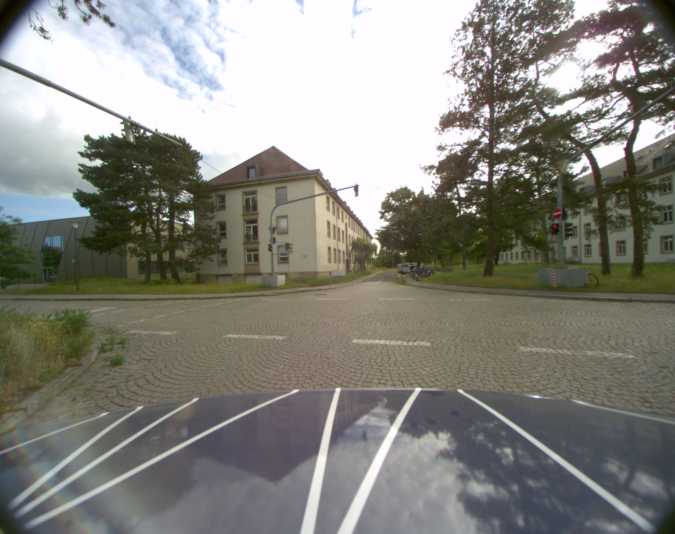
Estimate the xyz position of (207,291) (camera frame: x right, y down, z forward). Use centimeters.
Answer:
(-929, 151, 1671)

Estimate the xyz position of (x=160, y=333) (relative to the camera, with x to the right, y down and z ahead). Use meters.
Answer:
(-4.88, 1.76, 6.50)

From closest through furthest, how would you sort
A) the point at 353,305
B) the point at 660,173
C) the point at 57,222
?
the point at 353,305, the point at 660,173, the point at 57,222

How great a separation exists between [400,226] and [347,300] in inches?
914

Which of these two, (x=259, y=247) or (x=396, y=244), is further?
(x=396, y=244)

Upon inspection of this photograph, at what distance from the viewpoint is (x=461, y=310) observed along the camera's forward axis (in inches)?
333

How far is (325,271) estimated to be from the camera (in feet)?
97.1

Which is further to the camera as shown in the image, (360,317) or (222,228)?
(222,228)

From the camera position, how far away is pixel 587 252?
132 ft

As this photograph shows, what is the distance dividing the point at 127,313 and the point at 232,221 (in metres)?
21.7

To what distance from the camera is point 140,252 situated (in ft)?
73.0

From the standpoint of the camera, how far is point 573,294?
36.9ft

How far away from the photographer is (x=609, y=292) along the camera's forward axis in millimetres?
10871

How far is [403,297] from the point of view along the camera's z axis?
1272 cm

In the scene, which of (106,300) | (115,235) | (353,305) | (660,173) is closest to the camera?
(353,305)

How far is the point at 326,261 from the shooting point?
98.8ft

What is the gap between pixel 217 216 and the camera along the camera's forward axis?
30034 millimetres

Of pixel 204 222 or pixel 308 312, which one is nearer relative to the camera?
pixel 308 312

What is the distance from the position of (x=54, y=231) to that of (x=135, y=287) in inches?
1273

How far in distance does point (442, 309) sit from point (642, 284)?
12045mm

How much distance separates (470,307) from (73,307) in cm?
1898

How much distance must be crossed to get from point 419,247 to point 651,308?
2435 cm

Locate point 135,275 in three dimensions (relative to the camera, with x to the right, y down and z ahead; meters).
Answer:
(-29.85, 0.82, 34.80)
